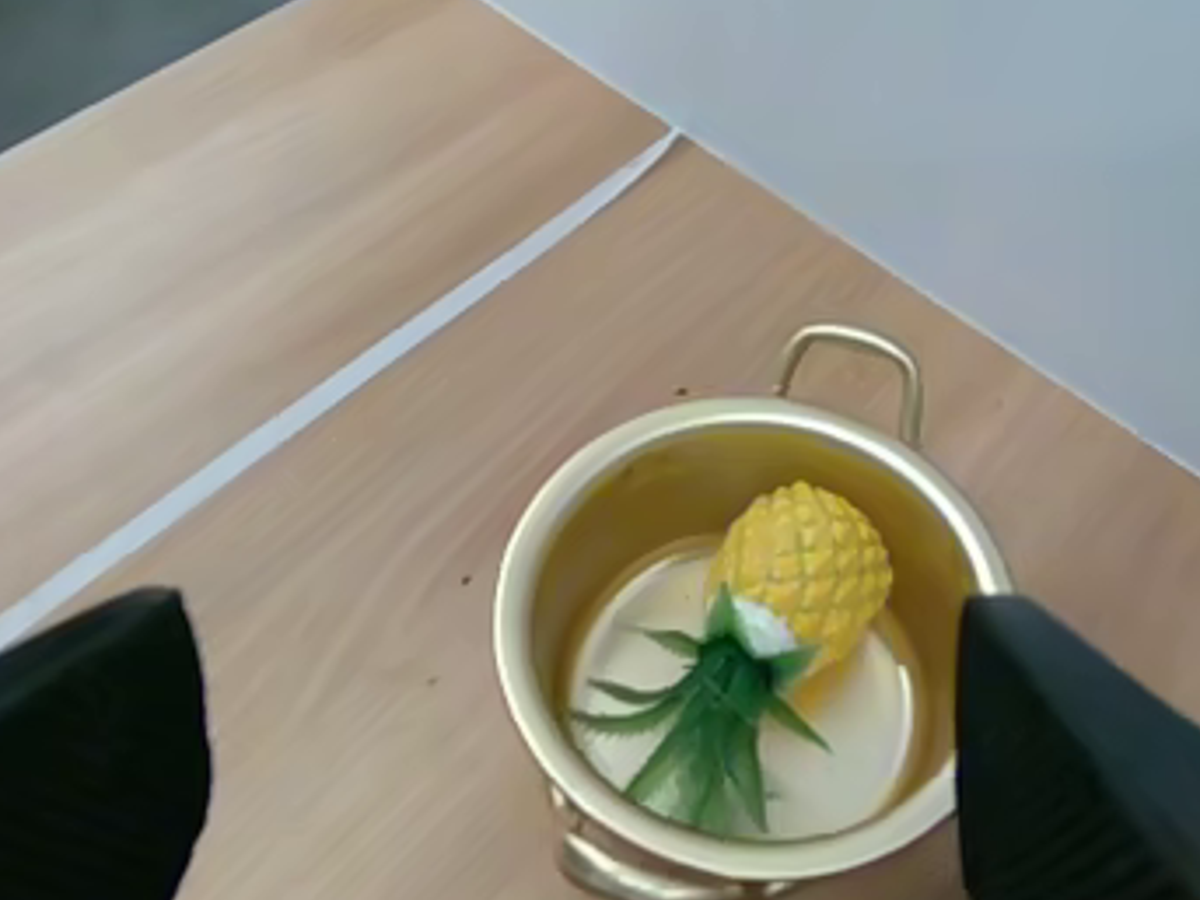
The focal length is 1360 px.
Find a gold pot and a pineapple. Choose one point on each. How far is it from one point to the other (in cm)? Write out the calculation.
Gold pot: at (673, 474), depth: about 48.5 cm
Pineapple: at (799, 572), depth: about 45.0 cm
Offset across the image: about 5.1 cm
Depth offset = 48.5 - 45.0 = 3.5 cm
Total distance = sqrt(offset across the image^2 + depth offset^2) = sqrt(5.1^2 + 3.5^2) = 6.2 cm
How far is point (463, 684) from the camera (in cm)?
47.8
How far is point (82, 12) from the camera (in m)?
1.756
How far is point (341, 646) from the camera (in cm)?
48.5
